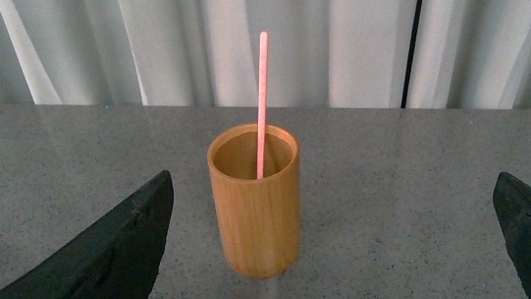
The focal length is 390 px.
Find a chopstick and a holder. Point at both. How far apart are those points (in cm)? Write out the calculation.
Chopstick: at (261, 98), depth ≈ 36.9 cm
Holder: at (255, 223), depth ≈ 33.7 cm
Difference across the image ≈ 10.7 cm
Depth difference = 36.9 - 33.7 = 3.2 cm
Distance = √(difference across the image² + depth difference²) = √(10.7² + 3.2²) = 11.2 cm
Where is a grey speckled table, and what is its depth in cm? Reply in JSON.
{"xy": [421, 246], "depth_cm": 41.0}
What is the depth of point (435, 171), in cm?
51.1
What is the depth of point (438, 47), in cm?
58.5
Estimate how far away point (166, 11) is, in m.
0.58
